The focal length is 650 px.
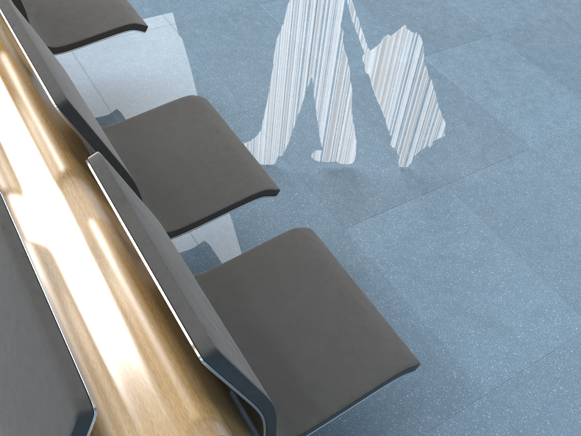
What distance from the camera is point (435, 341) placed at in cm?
206

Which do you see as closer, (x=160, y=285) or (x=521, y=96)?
(x=160, y=285)

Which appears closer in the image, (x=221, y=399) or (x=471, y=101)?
(x=221, y=399)

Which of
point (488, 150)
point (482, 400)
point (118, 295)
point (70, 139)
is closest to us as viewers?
point (118, 295)

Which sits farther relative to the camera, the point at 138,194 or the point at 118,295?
the point at 138,194

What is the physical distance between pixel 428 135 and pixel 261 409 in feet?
5.09

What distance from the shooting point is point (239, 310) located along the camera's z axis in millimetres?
1624

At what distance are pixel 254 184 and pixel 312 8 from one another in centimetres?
62

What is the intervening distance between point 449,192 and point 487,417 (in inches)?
36.2

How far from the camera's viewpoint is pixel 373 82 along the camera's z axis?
2276mm

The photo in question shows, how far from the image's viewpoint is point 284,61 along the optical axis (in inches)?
86.2

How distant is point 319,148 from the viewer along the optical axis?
8.18ft

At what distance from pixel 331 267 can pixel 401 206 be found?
0.82 meters

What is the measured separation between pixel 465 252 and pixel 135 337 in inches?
59.6

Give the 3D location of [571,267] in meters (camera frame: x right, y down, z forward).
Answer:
(1.00, 0.18, 2.32)

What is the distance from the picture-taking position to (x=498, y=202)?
251 centimetres

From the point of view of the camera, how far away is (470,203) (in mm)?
2491

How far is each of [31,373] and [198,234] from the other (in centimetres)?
129

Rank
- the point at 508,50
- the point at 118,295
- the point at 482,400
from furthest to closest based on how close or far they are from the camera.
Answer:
the point at 508,50, the point at 482,400, the point at 118,295

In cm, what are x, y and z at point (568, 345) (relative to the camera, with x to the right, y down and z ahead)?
(89, 41, 209)

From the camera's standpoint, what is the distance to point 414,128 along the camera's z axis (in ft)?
8.03

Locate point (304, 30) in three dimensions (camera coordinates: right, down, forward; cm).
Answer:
(5, -61, 210)

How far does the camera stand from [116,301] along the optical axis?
3.73 ft
